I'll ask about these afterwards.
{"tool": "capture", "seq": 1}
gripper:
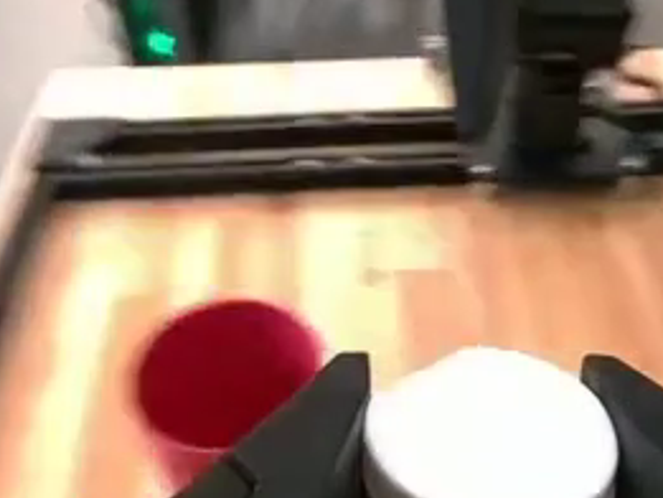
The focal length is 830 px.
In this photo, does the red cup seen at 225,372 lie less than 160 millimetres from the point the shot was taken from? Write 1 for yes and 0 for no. 0
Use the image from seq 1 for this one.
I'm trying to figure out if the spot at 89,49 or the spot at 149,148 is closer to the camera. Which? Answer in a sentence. Of the spot at 89,49 and the spot at 149,148, the lower depth value goes to the spot at 149,148.
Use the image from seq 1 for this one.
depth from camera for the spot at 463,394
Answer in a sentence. Looking through the camera, the spot at 463,394 is about 91 millimetres away.
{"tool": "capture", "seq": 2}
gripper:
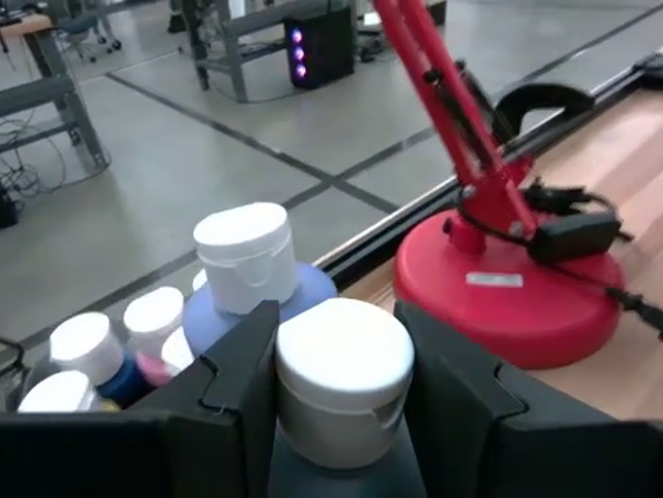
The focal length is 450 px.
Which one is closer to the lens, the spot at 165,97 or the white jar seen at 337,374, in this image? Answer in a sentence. Looking at the spot at 165,97 and the white jar seen at 337,374, what sits nearer the lens is the white jar seen at 337,374.
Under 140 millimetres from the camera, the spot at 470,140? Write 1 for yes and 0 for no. 0
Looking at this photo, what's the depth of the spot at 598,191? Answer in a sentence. The z-distance from the camera to the spot at 598,191 is 419 millimetres.
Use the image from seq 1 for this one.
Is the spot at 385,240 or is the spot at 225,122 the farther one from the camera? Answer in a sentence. Out of the spot at 385,240 and the spot at 225,122, the one further from the camera is the spot at 225,122.
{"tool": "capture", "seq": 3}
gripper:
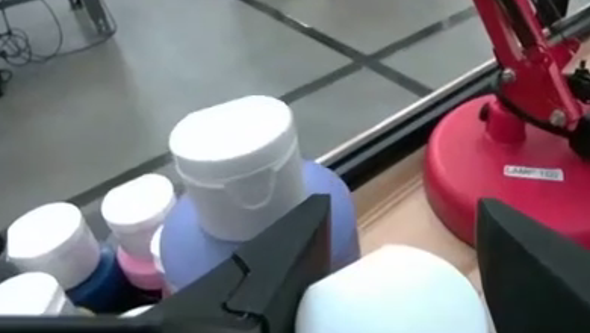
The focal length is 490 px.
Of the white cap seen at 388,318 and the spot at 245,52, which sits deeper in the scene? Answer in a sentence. Comparing the spot at 245,52 and the white cap seen at 388,318, the more distant object is the spot at 245,52.
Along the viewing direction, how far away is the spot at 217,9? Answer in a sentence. In this image, the depth of the spot at 217,9 is roughly 2832 millimetres.
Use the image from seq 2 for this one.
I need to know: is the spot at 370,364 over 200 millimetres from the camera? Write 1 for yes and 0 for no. 0
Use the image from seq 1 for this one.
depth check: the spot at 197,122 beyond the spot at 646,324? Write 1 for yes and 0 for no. 1
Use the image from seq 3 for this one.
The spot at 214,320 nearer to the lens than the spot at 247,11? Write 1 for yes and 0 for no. 1
